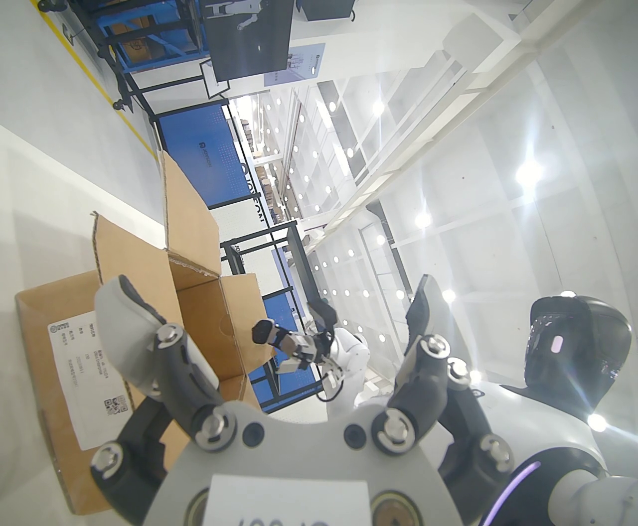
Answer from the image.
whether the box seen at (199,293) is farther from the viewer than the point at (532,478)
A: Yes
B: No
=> A
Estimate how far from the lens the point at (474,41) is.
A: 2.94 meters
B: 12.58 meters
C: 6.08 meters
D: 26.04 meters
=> A
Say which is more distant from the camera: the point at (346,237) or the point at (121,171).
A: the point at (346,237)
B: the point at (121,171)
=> A
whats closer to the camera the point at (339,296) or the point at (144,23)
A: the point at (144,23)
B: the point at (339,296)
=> A
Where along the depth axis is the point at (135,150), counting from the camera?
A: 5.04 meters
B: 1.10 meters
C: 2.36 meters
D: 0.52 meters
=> C
